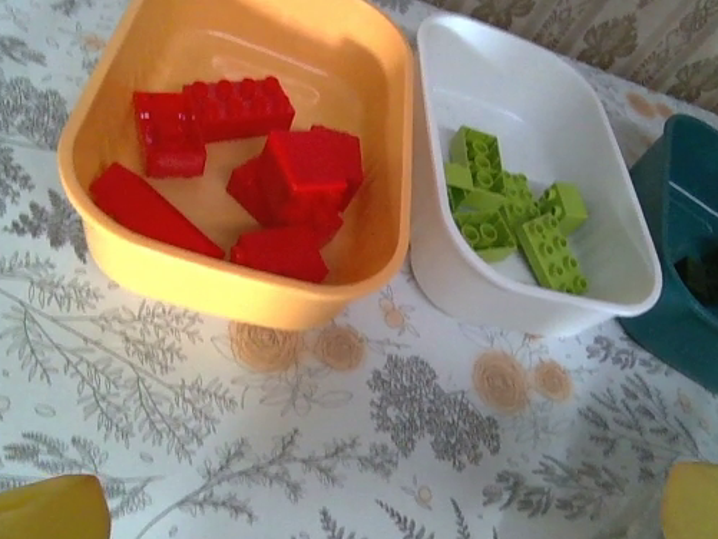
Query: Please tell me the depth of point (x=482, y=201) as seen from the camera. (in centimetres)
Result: Maybe 39 cm.
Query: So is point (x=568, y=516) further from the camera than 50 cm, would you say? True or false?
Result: False.
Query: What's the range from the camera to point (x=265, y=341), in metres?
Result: 0.30 m or so.
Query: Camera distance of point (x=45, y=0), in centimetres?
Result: 37 cm, roughly.
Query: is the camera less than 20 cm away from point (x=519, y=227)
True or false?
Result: False.
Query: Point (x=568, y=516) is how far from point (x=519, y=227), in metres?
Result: Close to 0.19 m.
